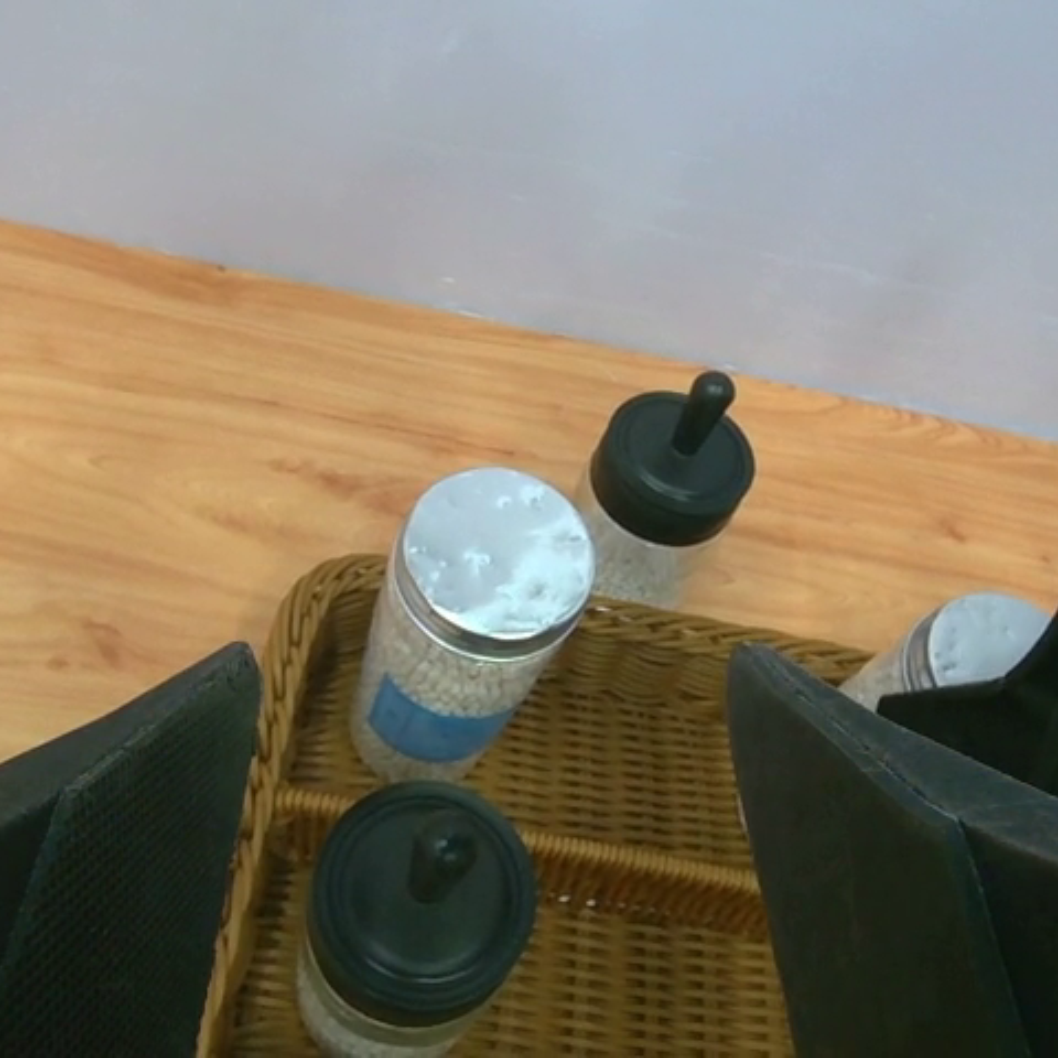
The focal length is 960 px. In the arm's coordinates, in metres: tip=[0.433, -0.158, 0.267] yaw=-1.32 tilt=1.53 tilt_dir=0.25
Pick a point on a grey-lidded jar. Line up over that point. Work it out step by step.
Grey-lidded jar: pixel (481, 600)
Where the gripper would land: (411, 886)
Offset right in the image ≈ 0.011 m
Offset up in the image ≈ 0.070 m
Image right, in the arm's axes = (cos(yaw), sin(yaw)) = (cos(-1.32), sin(-1.32)) = (0.248, -0.969)
Image up, in the arm's axes = (-sin(yaw), cos(yaw)) = (0.969, 0.248)
Move = offset right * image right + offset up * image up = 0.011 * (0.248, -0.969) + 0.070 * (0.969, 0.248) = (0.071, 0.007) m
New position = tip + move = (0.433, -0.158) + (0.071, 0.007) = (0.504, -0.151) m
Length of the move = sqrt(0.071^2 + 0.007^2) = 0.071 m
Lined up before moving (within 0.02 m)? 0.071 >= 0.02, so no
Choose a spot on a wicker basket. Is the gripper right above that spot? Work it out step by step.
Wicker basket: pixel (644, 979)
Where the gripper would land: (411, 886)
Offset right in the image ≈ 0.103 m
Offset up in the image ≈ 0.013 m, after correcting for the viewing angle (in raw pixels, the point is below the landing spot)
Image right, in the arm's axes = (cos(yaw), sin(yaw)) = (cos(-1.32), sin(-1.32)) = (0.248, -0.969)
Image up, in the arm's axes = (-sin(yaw), cos(yaw)) = (0.969, 0.248)
Move = offset right * image right + offset up * image up = 0.103 * (0.248, -0.969) + 0.013 * (0.969, 0.248) = (0.038, -0.097) m
New position = tip + move = (0.433, -0.158) + (0.038, -0.097) = (0.471, -0.255) m
Length of the move = sqrt(0.038^2 + (-0.097)^2) = 0.104 m
Lined up (within 0.02 m)? 0.104 >= 0.02, so no
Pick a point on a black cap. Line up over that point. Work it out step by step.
Black cap: pixel (668, 468)
Where the gripper would land: (411, 886)
Offset right in the image ≈ 0.089 m
Offset up in the image ≈ 0.172 m
Image right, in the arm's axes = (cos(yaw), sin(yaw)) = (cos(-1.32), sin(-1.32)) = (0.248, -0.969)
Image up, in the arm's axes = (-sin(yaw), cos(yaw)) = (0.969, 0.248)
Move = offset right * image right + offset up * image up = 0.089 * (0.248, -0.969) + 0.172 * (0.969, 0.248) = (0.189, -0.044) m
New position = tip + move = (0.433, -0.158) + (0.189, -0.044) = (0.622, -0.202) m
Length of the move = sqrt(0.189^2 + (-0.044)^2) = 0.194 m
Lined up before moving (within 0.02 m)? 0.194 >= 0.02, so no
